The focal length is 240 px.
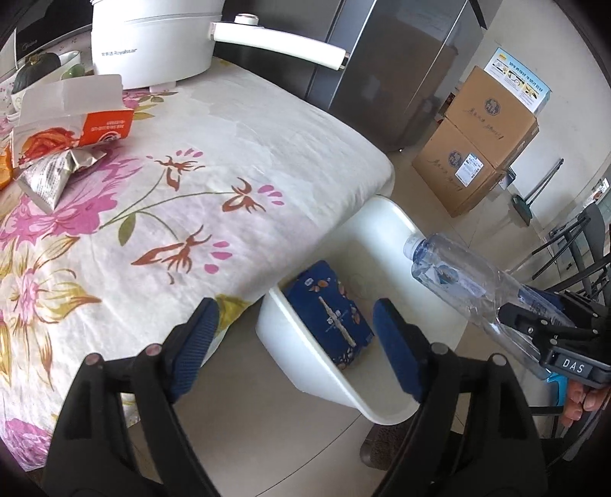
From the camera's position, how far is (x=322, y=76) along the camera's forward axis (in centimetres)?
38.9

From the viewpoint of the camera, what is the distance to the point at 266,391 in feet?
1.170

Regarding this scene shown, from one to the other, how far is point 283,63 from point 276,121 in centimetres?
32.4

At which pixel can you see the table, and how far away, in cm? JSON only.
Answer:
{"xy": [267, 160], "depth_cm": 20.9}

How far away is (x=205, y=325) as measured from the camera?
9.4 centimetres

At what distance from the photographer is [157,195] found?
6.12 inches

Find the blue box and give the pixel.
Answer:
(330,317)

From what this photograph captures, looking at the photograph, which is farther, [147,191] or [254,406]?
[254,406]

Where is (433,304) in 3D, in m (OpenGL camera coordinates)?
(0.203, -0.094, -0.293)

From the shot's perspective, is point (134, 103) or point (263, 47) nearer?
point (134, 103)

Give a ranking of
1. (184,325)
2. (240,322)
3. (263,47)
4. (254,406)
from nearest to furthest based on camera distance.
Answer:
(184,325)
(263,47)
(254,406)
(240,322)

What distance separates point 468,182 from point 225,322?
0.996 metres

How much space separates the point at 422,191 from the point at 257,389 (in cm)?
91.8

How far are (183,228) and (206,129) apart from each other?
13.0 cm

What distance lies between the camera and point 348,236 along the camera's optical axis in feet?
1.237

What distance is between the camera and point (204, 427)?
287mm

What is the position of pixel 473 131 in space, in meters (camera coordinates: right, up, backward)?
(0.698, 0.426, -0.650)

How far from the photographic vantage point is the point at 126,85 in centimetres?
20.9

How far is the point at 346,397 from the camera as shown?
0.168 meters

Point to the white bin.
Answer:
(305,386)
